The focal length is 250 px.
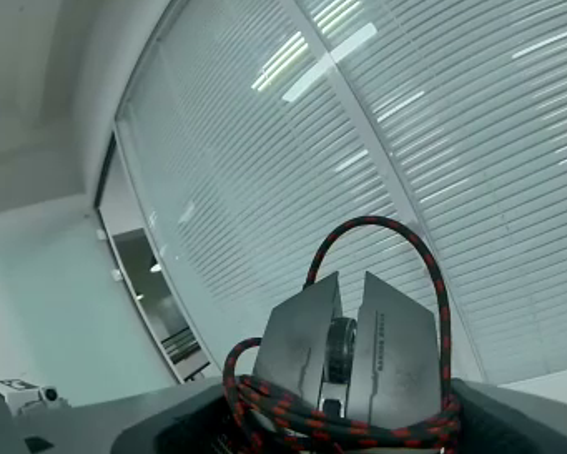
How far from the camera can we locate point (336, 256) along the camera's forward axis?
0.69 meters

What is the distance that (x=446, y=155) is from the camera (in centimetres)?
47.3

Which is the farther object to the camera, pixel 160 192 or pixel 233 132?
pixel 160 192

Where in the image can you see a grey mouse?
(351, 346)

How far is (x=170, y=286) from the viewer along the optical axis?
1384 mm

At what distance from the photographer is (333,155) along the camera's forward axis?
0.65m

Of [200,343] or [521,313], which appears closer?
[521,313]

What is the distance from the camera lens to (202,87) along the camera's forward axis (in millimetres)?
933

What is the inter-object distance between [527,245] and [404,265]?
300 millimetres

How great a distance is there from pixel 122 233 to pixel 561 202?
3287 millimetres

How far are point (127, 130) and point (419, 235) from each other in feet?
5.39

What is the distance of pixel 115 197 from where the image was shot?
7.388 feet

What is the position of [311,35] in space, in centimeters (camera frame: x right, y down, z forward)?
(5.5, -53.2, 61.6)

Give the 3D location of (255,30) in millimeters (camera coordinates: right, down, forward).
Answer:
(-118, -641, 738)

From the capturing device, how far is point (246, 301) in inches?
38.76

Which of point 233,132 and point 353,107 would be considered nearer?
point 353,107

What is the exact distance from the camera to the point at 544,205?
35.2 centimetres

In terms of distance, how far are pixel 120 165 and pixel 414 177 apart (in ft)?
6.89
